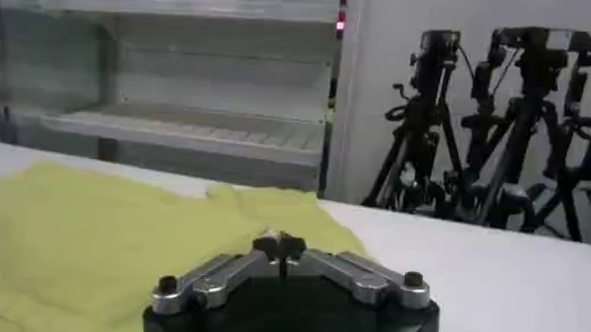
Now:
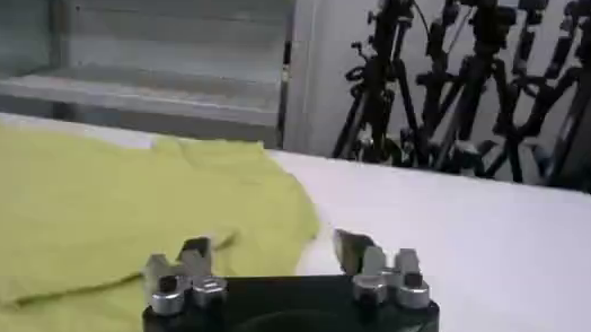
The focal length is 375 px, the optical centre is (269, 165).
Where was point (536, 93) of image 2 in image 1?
[590, 135]
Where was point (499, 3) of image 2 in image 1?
[548, 46]
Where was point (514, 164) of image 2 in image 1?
[568, 209]
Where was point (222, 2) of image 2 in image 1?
[264, 44]
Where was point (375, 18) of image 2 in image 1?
[417, 60]
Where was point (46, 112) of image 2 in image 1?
[94, 148]
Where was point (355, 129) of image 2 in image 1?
[398, 170]
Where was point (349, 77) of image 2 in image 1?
[388, 116]
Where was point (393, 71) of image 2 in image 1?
[437, 115]
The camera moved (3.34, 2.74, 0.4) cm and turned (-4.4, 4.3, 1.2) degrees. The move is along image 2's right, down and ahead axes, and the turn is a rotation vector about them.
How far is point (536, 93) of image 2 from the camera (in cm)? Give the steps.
Match in image 1: (590, 135)
Lens distortion: small
Without the rotation = (590, 135) rotated by (4.4, -4.3, -1.2) degrees = (546, 102)
Shift in x = 546 - 536 = 10 px
Pixels from centre = 546 - 269 = 277 px
Depth = (focal length · move right - pixels from centre · move ahead) / shift = (375 · 3.34 - 277 · 0.4) / 10 = (1252.5 - 110.8) / 10 = 1141.7 / 10 = 114.2 cm
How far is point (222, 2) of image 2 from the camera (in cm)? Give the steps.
Match in image 1: (264, 44)
Lens distortion: small
Without the rotation = (264, 44) rotated by (4.4, -4.3, -1.2) degrees = (232, 11)
Shift in x = 232 - 222 = 10 px
Pixels from centre = 232 - 269 = -37 px
Depth = (focal length · move right - pixels from centre · move ahead) / shift = (375 · 3.34 - (-37) · 0.4) / 10 = (1252.5 - (-14.8)) / 10 = 1267.3 / 10 = 126.7 cm
